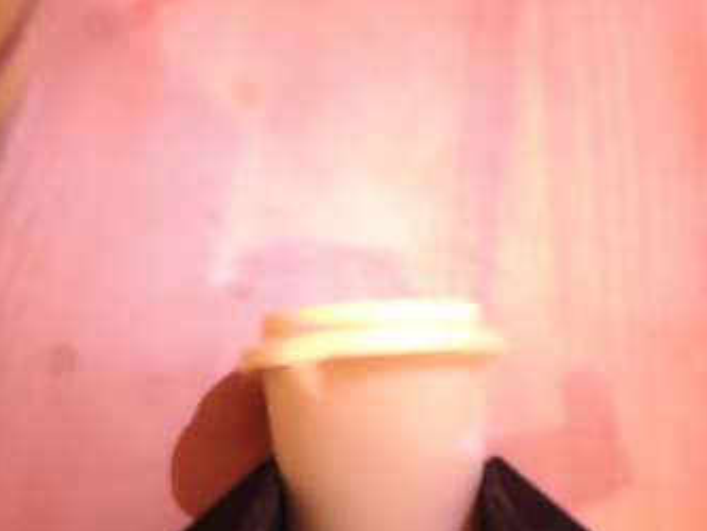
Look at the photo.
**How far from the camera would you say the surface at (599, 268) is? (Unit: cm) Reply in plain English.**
The camera is 17.7 cm from the surface at (599, 268).

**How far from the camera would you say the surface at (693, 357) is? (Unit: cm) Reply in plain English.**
The camera is 17.7 cm from the surface at (693, 357).

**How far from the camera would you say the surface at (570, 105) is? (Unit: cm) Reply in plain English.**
The camera is 19.1 cm from the surface at (570, 105).

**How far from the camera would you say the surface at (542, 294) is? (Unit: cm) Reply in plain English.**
The camera is 17.1 cm from the surface at (542, 294).

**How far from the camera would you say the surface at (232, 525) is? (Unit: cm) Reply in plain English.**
The camera is 10.7 cm from the surface at (232, 525).

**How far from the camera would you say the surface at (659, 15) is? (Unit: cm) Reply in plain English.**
The camera is 21.0 cm from the surface at (659, 15).

